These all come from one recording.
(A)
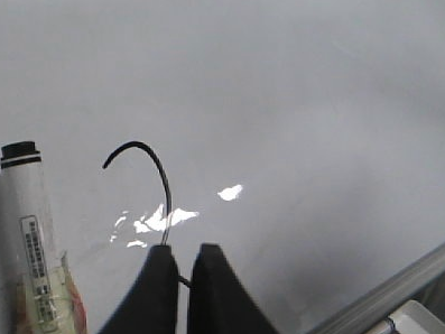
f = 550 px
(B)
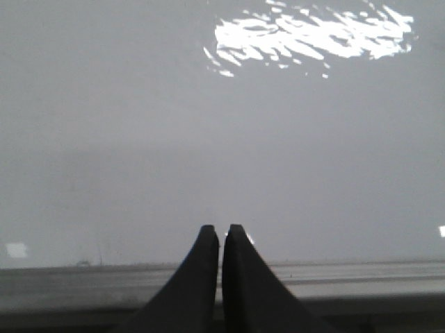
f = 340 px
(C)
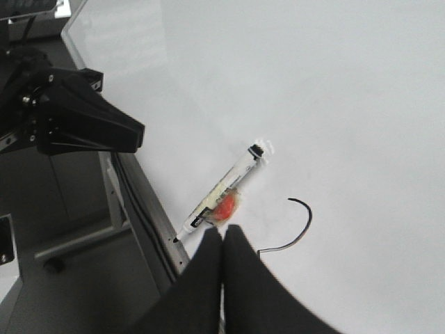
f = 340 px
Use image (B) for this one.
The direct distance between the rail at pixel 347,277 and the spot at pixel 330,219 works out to 2.9cm.
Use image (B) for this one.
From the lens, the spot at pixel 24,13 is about 17.2cm away.
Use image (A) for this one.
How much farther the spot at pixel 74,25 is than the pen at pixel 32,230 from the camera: 4.8cm.
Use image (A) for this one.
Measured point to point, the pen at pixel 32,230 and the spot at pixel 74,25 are 10.1cm apart.
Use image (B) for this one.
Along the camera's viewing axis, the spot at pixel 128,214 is 16.7cm out.
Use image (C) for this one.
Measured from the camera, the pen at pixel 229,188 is 33.6cm away.
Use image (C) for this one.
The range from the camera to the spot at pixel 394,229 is 25.9cm.
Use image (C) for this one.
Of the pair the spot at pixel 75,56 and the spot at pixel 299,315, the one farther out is the spot at pixel 75,56.
